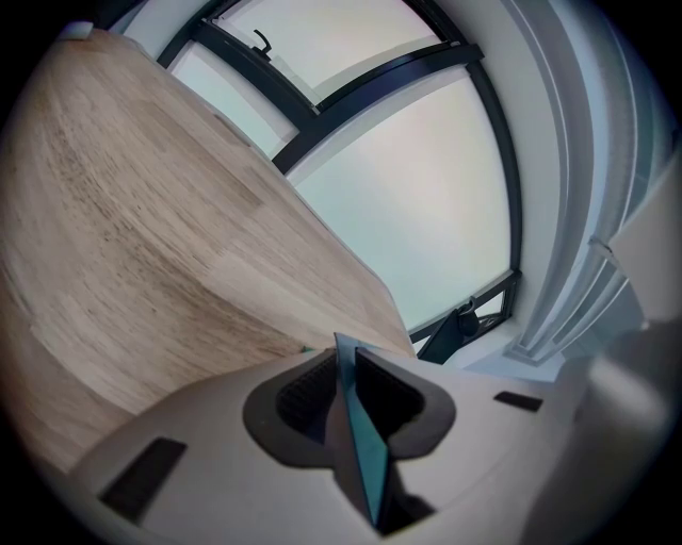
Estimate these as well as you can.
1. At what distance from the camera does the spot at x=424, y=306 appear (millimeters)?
about 1207 mm
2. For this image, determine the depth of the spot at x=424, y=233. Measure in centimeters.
about 84.2 cm
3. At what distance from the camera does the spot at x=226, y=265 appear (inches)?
about 4.2 in
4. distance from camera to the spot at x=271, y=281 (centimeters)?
about 13.9 cm
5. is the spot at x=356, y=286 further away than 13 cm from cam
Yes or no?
yes
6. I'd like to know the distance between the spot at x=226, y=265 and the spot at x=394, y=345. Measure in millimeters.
about 328 mm
